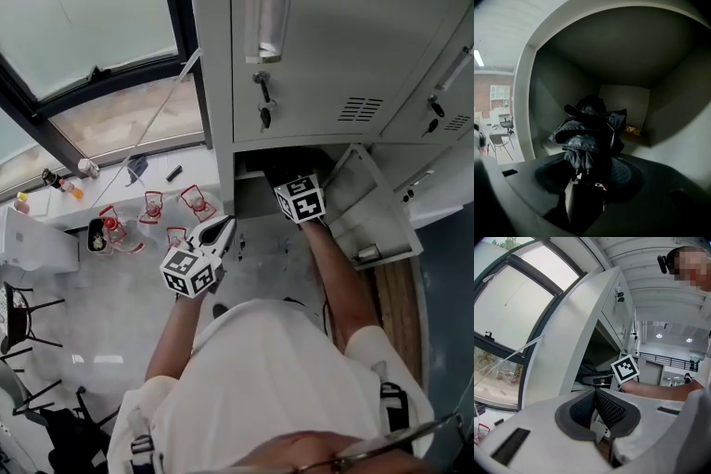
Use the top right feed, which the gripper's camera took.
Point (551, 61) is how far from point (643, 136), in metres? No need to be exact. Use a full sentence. Taking depth into account, point (643, 136) and point (551, 61) are 0.45 m apart.
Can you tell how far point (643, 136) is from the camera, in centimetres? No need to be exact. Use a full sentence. The distance between the lens and point (643, 136) is 29 cm.
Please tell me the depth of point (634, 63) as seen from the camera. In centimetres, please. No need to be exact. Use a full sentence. From the viewpoint of this photo, point (634, 63) is 15 cm away.
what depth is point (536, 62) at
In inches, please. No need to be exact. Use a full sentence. Point (536, 62) lies at roughly 4 in from the camera.
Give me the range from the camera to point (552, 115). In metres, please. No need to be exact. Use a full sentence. From the lens, point (552, 115) is about 0.18 m away.
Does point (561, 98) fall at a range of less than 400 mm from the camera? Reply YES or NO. YES.
